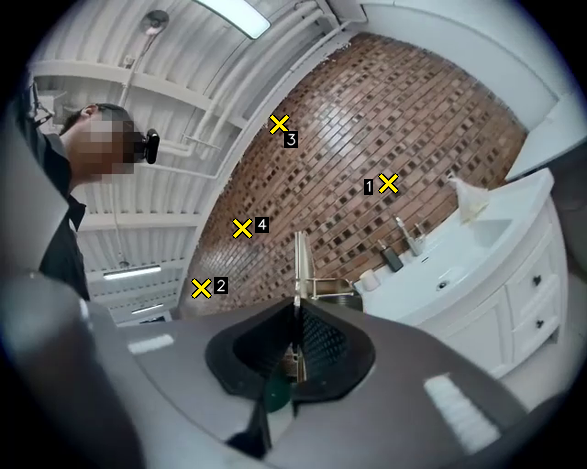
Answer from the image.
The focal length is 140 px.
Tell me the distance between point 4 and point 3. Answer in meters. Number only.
1.10

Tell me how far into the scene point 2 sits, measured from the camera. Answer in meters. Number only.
2.22

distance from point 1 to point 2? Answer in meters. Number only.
3.13

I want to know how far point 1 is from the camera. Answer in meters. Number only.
0.69

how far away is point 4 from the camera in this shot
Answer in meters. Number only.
1.41

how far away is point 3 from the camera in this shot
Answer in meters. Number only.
1.10

